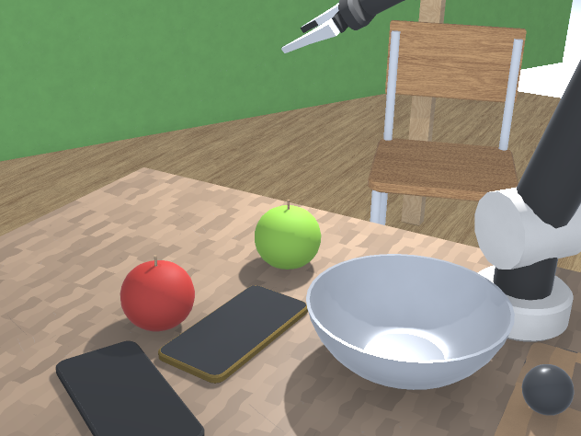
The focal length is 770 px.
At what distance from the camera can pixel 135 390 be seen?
62.3cm

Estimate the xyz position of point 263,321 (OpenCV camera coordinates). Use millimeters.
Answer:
(-25, 95, 717)

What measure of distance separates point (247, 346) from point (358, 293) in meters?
0.117

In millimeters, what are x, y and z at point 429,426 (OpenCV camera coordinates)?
(108, 162, 600)

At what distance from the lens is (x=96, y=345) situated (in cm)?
69.3

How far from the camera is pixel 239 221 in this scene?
3.058ft

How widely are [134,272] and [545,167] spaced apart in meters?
0.367

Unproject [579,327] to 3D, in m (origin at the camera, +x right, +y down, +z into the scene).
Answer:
(0.277, 0.104, 0.732)

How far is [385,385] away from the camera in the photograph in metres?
0.621

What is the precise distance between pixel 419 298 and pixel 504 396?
5.13 inches

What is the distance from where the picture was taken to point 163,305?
2.237 feet

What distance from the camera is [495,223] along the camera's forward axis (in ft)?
2.269

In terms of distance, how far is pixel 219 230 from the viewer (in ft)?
2.980

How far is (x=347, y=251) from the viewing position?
0.865m

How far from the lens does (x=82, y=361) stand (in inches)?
25.85
